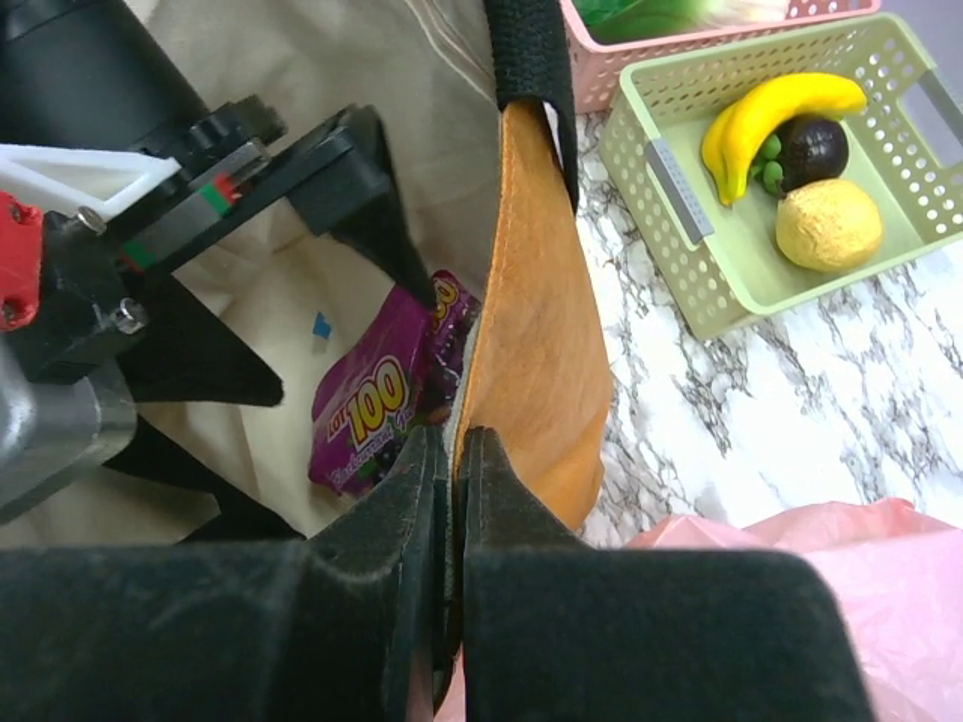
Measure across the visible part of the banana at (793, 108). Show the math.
Actual size ~ 12.4 cm
Opposite edges: (722, 161), (839, 76)
Size in pixels = sqrt((839 - 722)**2 + (161 - 76)**2) = 145 px
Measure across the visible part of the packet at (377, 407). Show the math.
Actual size ~ 14.2 cm
Opposite edges: (320, 483), (467, 292)
Size in pixels = sqrt((467 - 320)**2 + (483 - 292)**2) = 241 px
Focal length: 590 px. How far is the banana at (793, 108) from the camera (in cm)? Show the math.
Depth = focal length * actual size / size in pixels = 590 * 12.4 / 145 = 50.5 cm
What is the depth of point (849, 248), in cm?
44.7
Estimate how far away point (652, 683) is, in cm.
2.9
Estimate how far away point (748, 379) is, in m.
0.46
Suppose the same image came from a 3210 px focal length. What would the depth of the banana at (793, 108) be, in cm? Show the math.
Depth = focal length * actual size / size in pixels = 3210 * 12.4 / 145 = 274.5 cm
